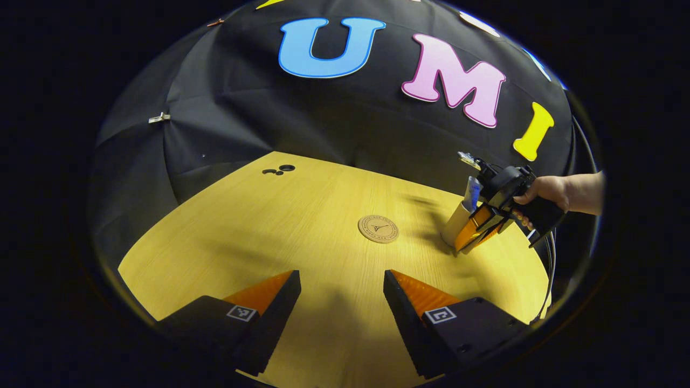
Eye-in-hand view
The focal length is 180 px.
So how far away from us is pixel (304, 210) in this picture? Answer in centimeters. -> 36.5 cm
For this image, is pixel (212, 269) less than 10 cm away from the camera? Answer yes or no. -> No
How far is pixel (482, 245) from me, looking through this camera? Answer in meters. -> 0.333 m
